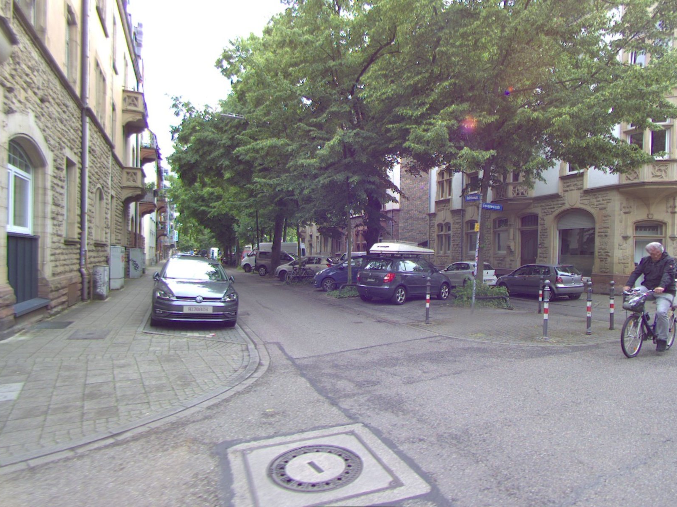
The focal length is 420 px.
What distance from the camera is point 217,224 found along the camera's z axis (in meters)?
49.1

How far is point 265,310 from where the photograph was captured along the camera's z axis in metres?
11.3

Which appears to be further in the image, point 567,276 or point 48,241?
point 567,276

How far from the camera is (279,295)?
14.9 metres

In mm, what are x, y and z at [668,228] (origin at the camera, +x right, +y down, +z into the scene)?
(13768, -988, 16819)

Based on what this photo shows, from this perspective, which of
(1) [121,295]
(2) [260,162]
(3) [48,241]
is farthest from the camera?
(2) [260,162]

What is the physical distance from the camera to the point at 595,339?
7.20 meters

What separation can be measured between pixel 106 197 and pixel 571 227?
2239 cm

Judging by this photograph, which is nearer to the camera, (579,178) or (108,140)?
(108,140)

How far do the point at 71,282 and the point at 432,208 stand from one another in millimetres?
23683

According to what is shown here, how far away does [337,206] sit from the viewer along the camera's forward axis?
53.4 feet

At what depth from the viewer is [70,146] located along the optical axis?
37.9 feet

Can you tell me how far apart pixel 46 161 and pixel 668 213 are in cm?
2147

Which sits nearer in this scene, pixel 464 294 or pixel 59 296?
pixel 59 296

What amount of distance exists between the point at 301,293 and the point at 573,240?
1591cm

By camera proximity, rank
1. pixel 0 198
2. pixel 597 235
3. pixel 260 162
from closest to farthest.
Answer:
pixel 0 198 → pixel 597 235 → pixel 260 162

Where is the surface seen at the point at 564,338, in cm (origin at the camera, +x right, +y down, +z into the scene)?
(407, 147, 730)

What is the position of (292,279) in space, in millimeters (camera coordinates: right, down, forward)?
(-2344, 1283, 21716)

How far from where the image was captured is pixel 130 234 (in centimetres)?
2693

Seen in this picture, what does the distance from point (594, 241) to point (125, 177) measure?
2379cm

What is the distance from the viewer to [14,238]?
8.11 m

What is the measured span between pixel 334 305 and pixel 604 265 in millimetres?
13164

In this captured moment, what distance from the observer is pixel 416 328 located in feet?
27.4
